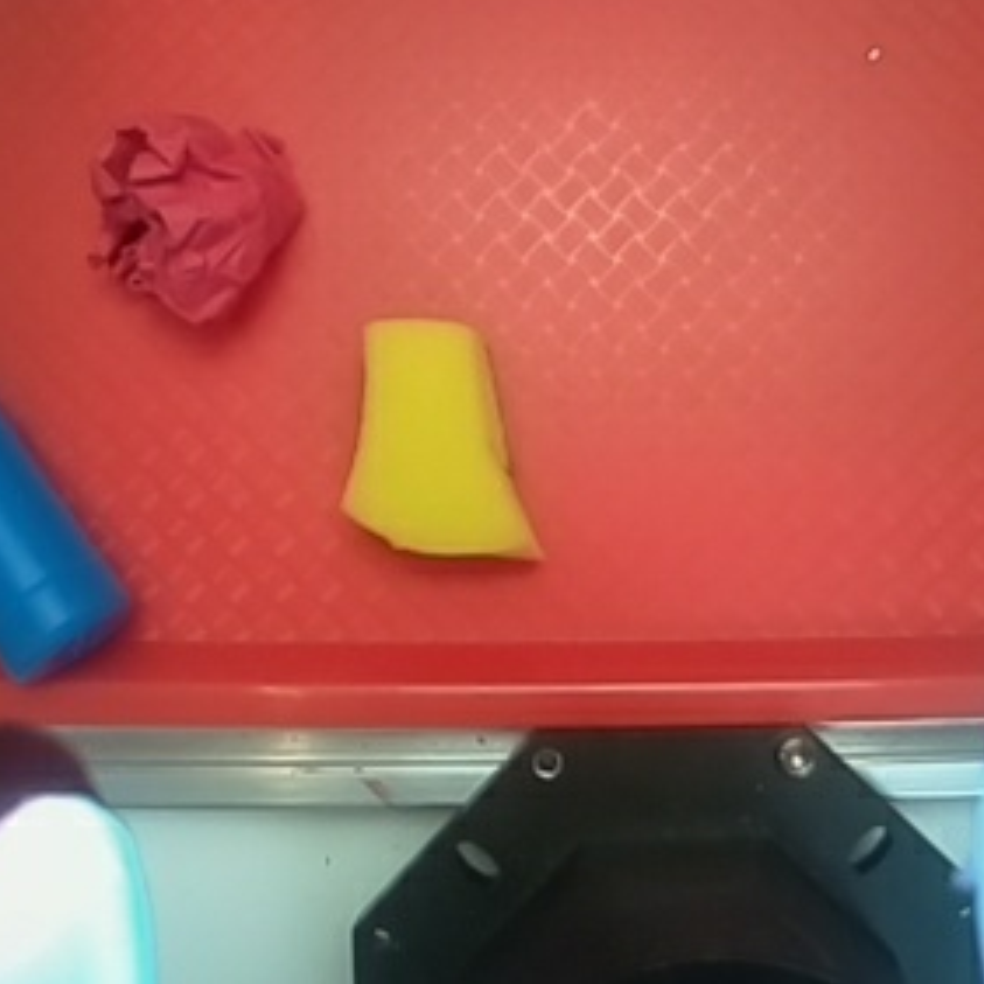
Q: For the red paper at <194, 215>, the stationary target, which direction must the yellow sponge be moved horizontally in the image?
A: left
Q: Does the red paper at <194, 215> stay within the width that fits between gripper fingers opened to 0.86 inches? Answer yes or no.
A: no
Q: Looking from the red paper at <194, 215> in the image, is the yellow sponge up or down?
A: down
